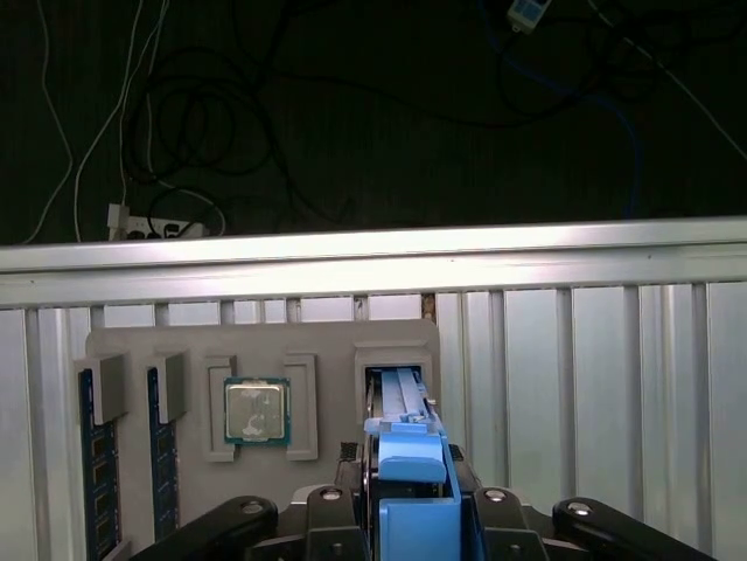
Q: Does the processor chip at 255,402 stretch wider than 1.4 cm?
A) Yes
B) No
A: A
